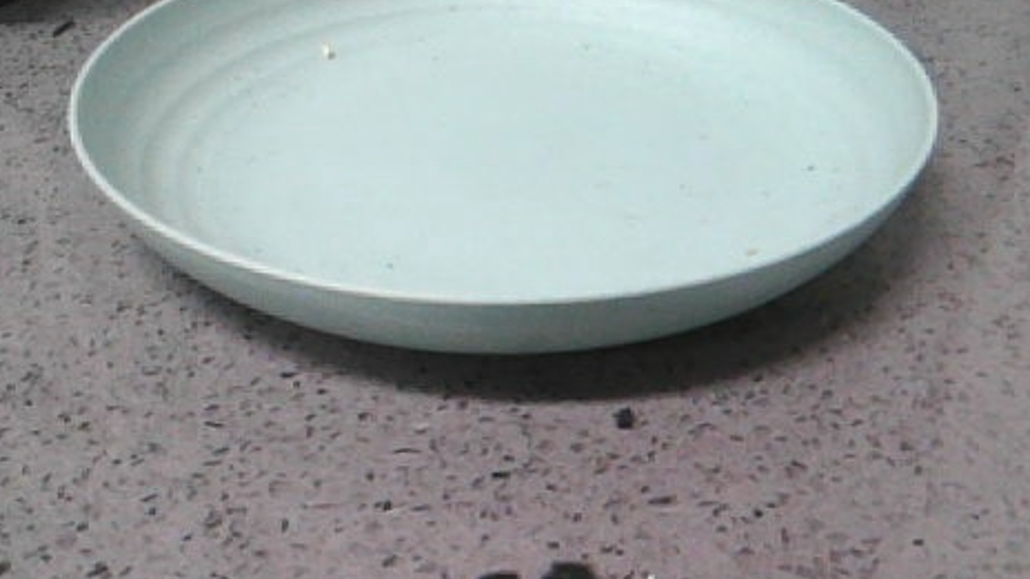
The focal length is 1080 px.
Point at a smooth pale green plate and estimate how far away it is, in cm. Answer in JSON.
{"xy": [502, 138], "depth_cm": 28.6}
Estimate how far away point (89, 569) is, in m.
0.174
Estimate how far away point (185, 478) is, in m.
0.191
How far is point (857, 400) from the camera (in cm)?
21.1
